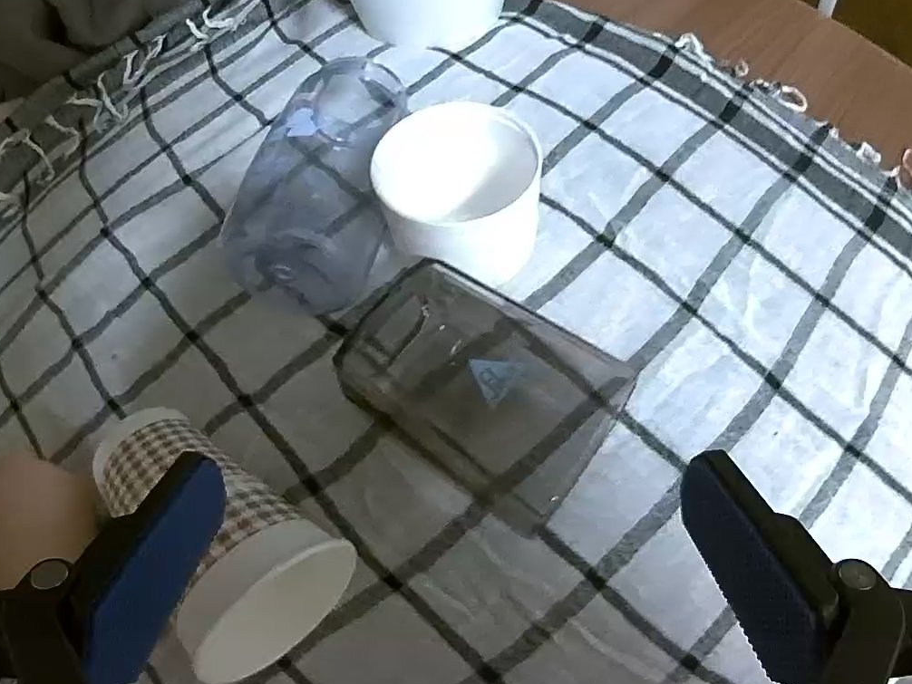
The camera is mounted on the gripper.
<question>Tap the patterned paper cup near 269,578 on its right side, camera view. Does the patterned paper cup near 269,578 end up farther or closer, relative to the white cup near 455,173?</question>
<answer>farther</answer>
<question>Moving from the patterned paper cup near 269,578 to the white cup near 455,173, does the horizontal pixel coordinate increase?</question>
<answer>yes</answer>
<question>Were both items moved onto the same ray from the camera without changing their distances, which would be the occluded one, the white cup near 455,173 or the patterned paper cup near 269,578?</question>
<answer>the white cup</answer>
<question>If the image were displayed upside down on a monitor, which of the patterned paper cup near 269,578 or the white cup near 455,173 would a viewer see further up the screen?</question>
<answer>the patterned paper cup</answer>
